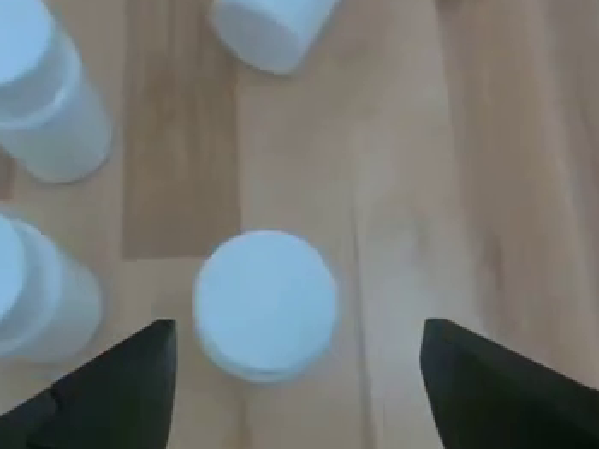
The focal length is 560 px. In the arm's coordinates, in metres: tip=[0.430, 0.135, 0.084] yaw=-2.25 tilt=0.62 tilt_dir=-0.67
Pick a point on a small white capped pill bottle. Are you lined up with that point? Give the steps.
Small white capped pill bottle: pixel (264, 300)
Spot straight below the gripper: (292, 350)
Error right in the image ≈ -0.006 m
Error up in the image ≈ 0.013 m
Image right, in the arm's axes = (cos(yaw), sin(yaw)) = (cos(-2.25), sin(-2.25)) = (-0.628, -0.778)
Image up, in the arm's axes = (-sin(yaw), cos(yaw)) = (0.778, -0.628)
Move = error right × image right + error up × image up = -0.006 × (-0.628, -0.778) + 0.013 × (0.778, -0.628) = (0.014, -0.003) m
Goal = tip + move = (0.430, 0.135) + (0.014, -0.003) = (0.444, 0.132) m
Length of the move = √(0.014² + (-0.003)²) = 0.014 m
Lined up (within 0.02 m)? 0.014 < 0.02, so yes
